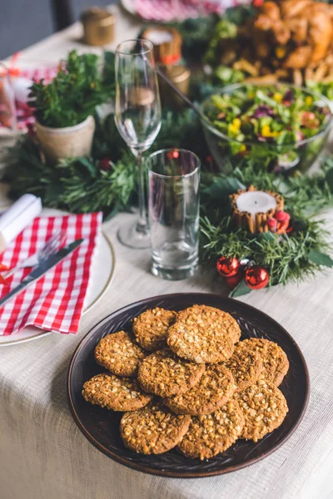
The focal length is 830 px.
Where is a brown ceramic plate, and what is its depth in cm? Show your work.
Position in the image: (174, 459)
Edges: (69, 401), (309, 382)
Size in the image = sqrt((309 - 69)**2 + (401 - 382)**2) = 241 px
Physical size ~ 24.9 cm
Distance = focal length * physical size / size in the image = 830 * 24.9 / 241 = 85.8 cm
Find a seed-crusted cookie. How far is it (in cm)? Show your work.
Position in the image: (205, 392)
Edges: (173, 411), (232, 376)
Size in the image = sqrt((232 - 173)**2 + (411 - 376)**2) = 69 px
Physical size ~ 7.0 cm
Distance = focal length * physical size / size in the image = 830 * 7.0 / 69 = 84.2 cm
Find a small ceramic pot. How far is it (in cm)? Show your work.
Position in the image: (66, 140)
Edges: (40, 145), (92, 135)
Size in the image = sqrt((92 - 40)**2 + (145 - 135)**2) = 53 px
Physical size ~ 7.5 cm
Distance = focal length * physical size / size in the image = 830 * 7.5 / 53 = 117.5 cm
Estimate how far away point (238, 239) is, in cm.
102.8
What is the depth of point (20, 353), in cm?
94.3
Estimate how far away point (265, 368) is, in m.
0.882
